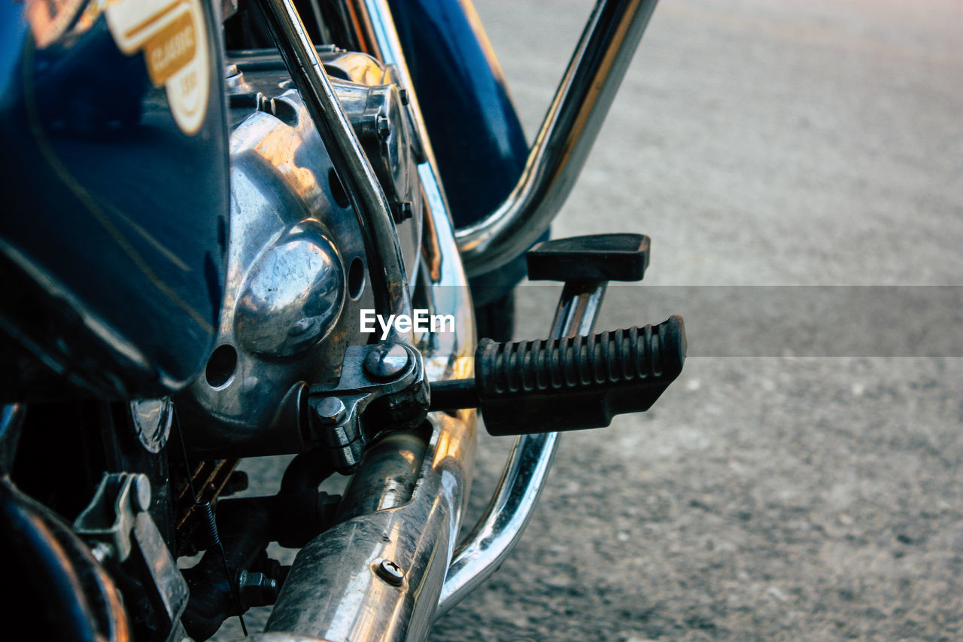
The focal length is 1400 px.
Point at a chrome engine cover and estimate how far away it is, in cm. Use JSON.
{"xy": [295, 253], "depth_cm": 72.2}
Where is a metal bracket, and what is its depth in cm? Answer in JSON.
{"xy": [135, 542], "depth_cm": 59.4}
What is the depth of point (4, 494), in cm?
56.1
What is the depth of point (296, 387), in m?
0.738
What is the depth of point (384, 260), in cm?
77.1
